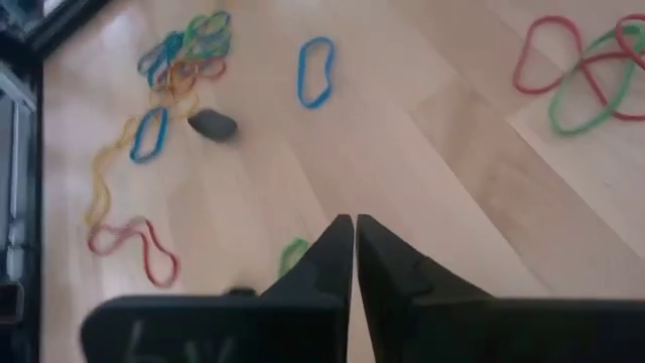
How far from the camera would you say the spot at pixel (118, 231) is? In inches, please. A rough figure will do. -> Maybe 13 in.
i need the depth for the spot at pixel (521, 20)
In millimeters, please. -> It's roughly 235 mm from the lens.
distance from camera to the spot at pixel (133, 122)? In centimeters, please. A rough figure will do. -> Looks like 39 cm.
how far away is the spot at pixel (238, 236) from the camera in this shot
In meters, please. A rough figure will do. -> I'd say 0.27 m.
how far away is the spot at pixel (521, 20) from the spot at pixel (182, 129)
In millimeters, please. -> Close to 320 mm.
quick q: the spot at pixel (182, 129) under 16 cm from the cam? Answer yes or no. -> no
